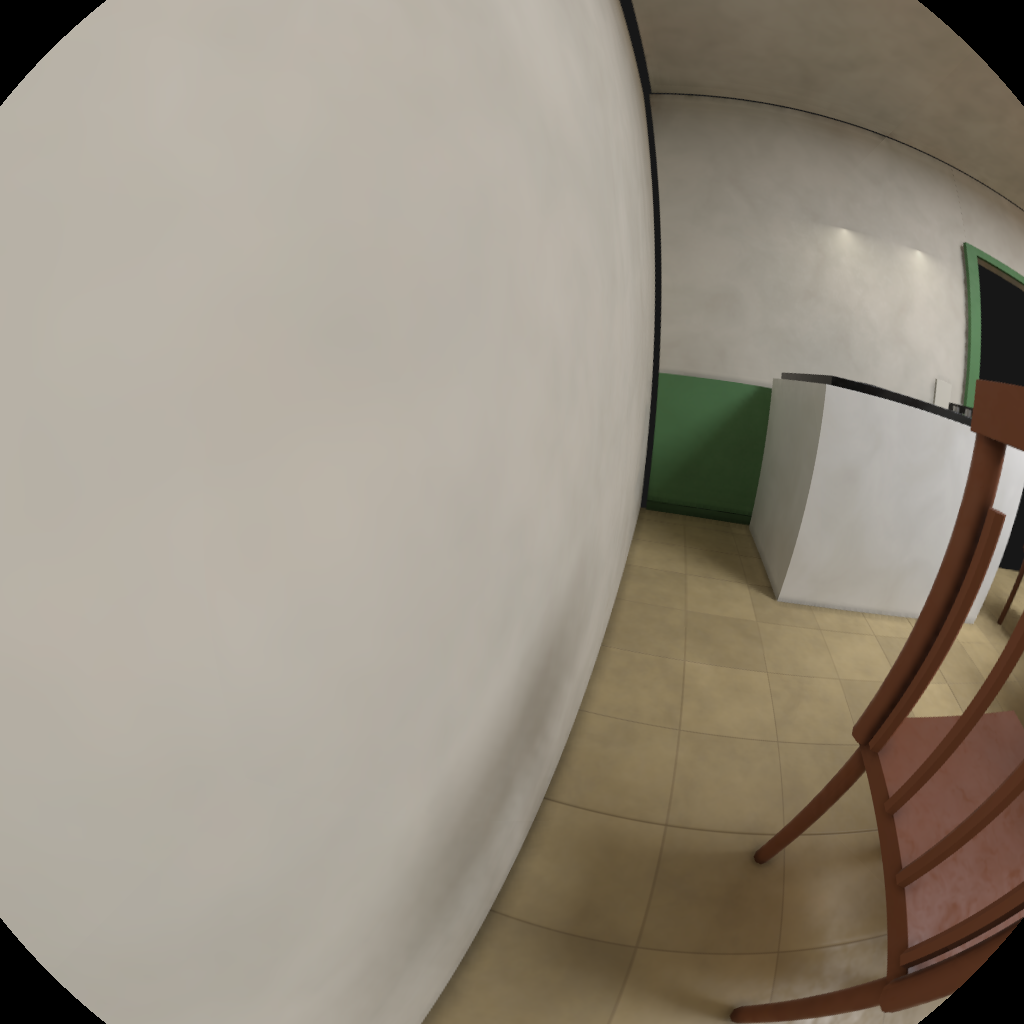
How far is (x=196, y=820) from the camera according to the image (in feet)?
0.204

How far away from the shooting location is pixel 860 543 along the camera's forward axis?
3.860 feet

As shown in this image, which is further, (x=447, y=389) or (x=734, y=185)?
(x=734, y=185)

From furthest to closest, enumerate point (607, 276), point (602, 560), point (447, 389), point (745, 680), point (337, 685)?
point (745, 680) → point (602, 560) → point (607, 276) → point (447, 389) → point (337, 685)

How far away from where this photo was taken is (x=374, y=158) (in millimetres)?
92

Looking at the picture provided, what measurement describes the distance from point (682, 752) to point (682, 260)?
2.391m

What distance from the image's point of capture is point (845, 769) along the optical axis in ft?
1.187

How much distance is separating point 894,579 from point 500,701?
189.3 centimetres

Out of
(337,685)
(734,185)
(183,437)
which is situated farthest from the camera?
(734,185)

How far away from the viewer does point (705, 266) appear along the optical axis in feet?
5.874

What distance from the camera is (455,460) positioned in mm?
187

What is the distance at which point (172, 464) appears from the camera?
64 millimetres

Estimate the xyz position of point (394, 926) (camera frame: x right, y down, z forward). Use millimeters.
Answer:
(-87, 308, 165)

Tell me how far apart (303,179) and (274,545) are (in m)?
0.107

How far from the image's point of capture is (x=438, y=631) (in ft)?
0.638

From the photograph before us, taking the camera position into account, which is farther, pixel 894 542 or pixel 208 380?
pixel 894 542

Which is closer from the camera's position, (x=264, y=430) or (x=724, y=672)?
(x=264, y=430)

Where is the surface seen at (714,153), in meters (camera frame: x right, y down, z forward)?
(1.230, -2.178, 1.450)

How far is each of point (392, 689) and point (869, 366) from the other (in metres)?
2.783

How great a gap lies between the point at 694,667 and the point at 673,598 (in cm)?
41.1

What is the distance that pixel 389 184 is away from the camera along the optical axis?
0.103 m

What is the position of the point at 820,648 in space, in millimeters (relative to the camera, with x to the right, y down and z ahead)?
(1155, 511, 1095)

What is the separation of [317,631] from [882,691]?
63.2 cm
